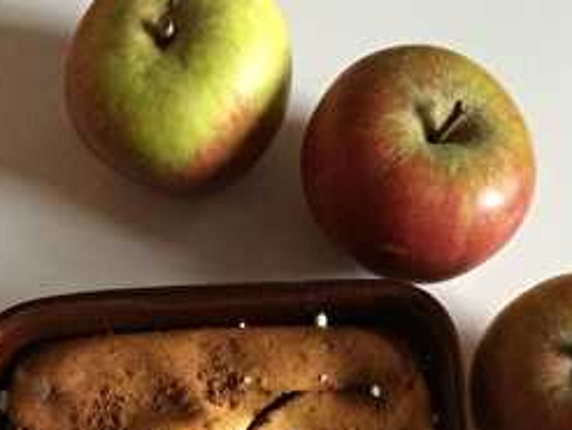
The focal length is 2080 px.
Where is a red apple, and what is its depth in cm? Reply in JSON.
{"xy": [417, 163], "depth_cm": 66.4}
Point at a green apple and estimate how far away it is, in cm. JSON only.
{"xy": [180, 70], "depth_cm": 66.8}
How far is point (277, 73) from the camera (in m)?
0.684
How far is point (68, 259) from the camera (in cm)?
71.6
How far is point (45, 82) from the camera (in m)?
0.726
